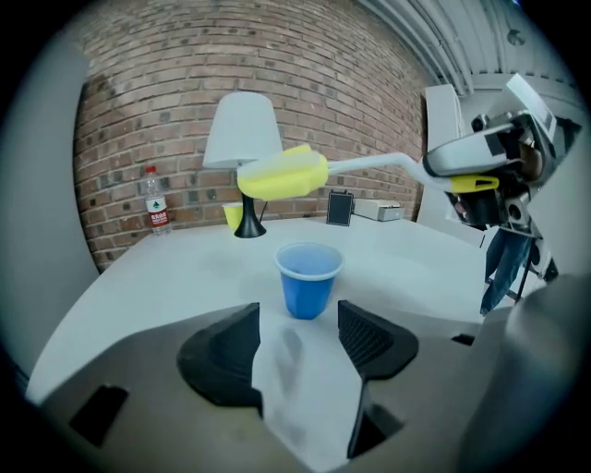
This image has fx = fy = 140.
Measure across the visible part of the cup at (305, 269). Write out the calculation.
Real size: about 9.1 cm
Endpoints: (289, 312), (315, 243)
Apparent size = sqrt((315 - 289)^2 + (312 - 243)^2) = 74 px
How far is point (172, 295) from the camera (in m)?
0.165
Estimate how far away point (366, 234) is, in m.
0.441
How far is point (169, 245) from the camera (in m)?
0.314
